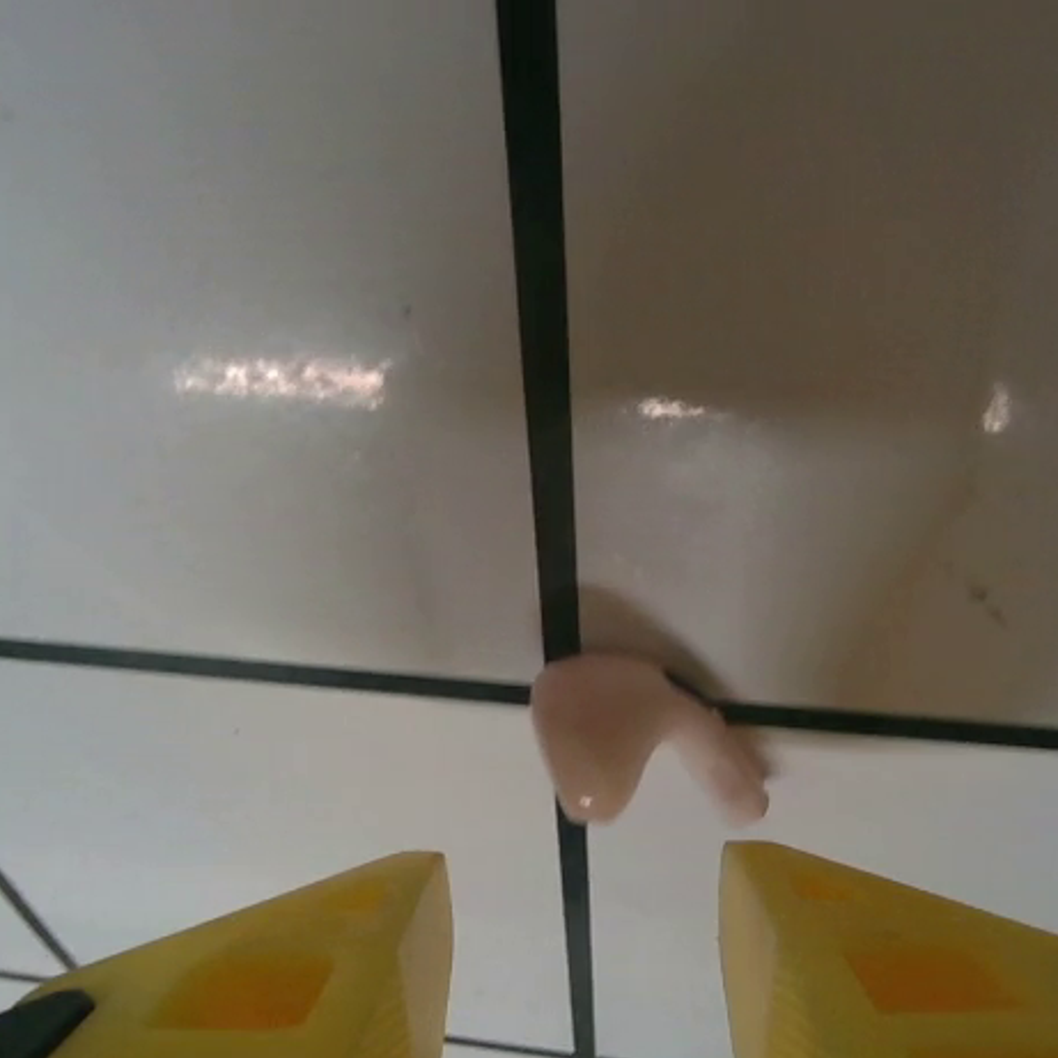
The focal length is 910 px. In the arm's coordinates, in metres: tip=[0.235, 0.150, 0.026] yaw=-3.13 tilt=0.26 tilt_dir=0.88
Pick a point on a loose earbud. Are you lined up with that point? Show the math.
Loose earbud: at (620, 730)
Going straight down, the gripper lands at: (604, 758)
Error right in the image ~ 0.003 m
Error up in the image ~ 0.016 m
Image right, in the arm's axes = (cos(yaw), sin(yaw)) = (cos(-3.13), sin(-3.13)) = (-1.000, -0.012)
Image up, in the arm's axes = (-sin(yaw), cos(yaw)) = (0.012, -1.000)
Move = error right * image right + error up * image up = 0.003 * (-1.000, -0.012) + 0.016 * (0.012, -1.000) = (-0.003, -0.016) m
Goal = tip + move = (0.235, 0.150) + (-0.003, -0.016) = (0.232, 0.134) m
Length of the move = sqrt((-0.003)**2 + (-0.016)**2) = 0.016 m
Lined up (within 0.02 m)? 0.016 < 0.02, so yes
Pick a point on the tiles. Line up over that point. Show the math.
Tiles: at (173, 230)
Going straight down, the gripper lands at: (604, 758)
Error right in the image ~ -0.034 m
Error up in the image ~ 0.062 m
Image right, in the arm's axes = (cos(yaw), sin(yaw)) = (cos(-3.13), sin(-3.13)) = (-1.000, -0.012)
Image up, in the arm's axes = (-sin(yaw), cos(yaw)) = (0.012, -1.000)
Move = error right * image right + error up * image up = -0.034 * (-1.000, -0.012) + 0.062 * (0.012, -1.000) = (0.035, -0.062) m
Goal = tip + move = (0.235, 0.150) + (0.035, -0.062) = (0.270, 0.088) m
Length of the move = sqrt(0.035**2 + (-0.062)**2) = 0.071 m
Lined up before moving (within 0.02 m)? 0.071 >= 0.02, so no
